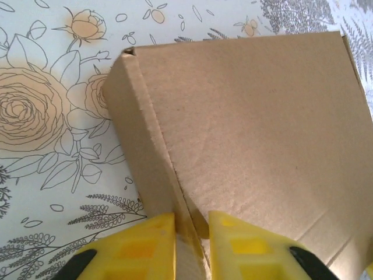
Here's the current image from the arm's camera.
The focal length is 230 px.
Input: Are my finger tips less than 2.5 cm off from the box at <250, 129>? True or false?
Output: False.
